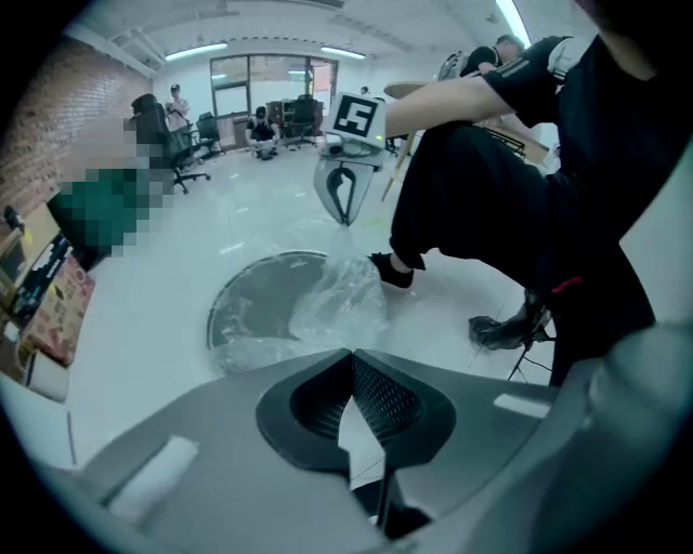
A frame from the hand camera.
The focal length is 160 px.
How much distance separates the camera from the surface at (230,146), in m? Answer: 2.826
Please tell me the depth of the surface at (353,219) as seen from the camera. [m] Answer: 0.254
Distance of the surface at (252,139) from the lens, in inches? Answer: 74.9
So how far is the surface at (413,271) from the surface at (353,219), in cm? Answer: 38.8
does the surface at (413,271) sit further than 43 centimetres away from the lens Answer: Yes
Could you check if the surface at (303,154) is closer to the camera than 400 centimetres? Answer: Yes
